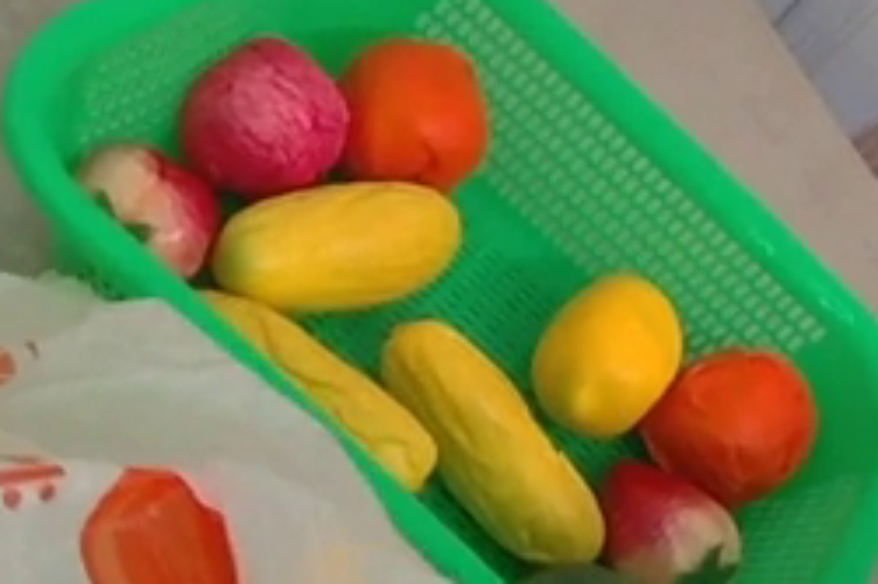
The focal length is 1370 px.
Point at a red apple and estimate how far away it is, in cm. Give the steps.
Location: (669, 533)
Edge pixels: (599, 503), (737, 572)
Size in pixels = √((737 − 599)² + (572 − 503)²) = 154 px
Actual size ≈ 6.6 cm
Depth = focal length × actual size / size in pixels = 1370 × 6.6 / 154 = 58.7 cm
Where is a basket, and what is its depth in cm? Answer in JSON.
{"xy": [592, 183], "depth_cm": 66.5}
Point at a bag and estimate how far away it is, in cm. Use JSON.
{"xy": [71, 568], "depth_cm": 31.2}
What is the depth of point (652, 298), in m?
0.622
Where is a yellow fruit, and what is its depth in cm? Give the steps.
Location: (515, 480)
Edge pixels: (400, 329), (573, 562)
Size in pixels = √((573 − 400)² + (562 − 329)²) = 290 px
Actual size ≈ 12.0 cm
Depth = focal length × actual size / size in pixels = 1370 × 12.0 / 290 = 56.7 cm
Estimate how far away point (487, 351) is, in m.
0.637
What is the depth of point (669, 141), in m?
0.640
